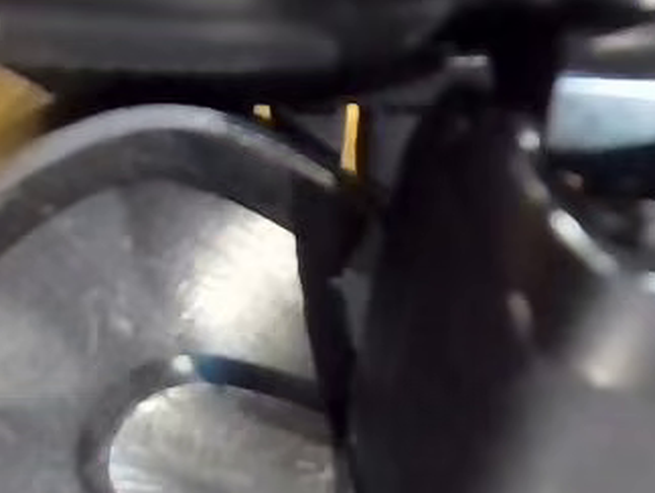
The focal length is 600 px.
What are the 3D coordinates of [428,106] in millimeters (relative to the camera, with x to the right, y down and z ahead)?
(10, -14, 63)

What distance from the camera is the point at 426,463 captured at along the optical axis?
59 millimetres

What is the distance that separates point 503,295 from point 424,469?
0.021 m

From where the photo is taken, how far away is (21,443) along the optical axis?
4.03 inches

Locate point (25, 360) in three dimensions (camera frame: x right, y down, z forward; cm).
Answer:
(-5.1, 1.9, 9.6)

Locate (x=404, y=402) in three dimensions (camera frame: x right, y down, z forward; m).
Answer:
(0.008, 0.016, 0.063)

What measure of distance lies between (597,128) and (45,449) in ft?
0.328

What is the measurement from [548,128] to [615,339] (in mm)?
18

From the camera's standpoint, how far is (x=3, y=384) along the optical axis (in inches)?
3.82

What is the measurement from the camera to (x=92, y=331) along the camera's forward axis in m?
0.097

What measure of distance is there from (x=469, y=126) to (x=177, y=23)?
26 millimetres

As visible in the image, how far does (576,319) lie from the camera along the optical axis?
0.146 ft

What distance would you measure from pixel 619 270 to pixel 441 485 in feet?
0.086

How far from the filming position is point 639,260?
0.143 feet

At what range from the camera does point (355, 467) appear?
0.243 feet

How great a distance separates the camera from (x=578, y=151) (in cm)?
5.3

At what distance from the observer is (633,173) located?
52 mm
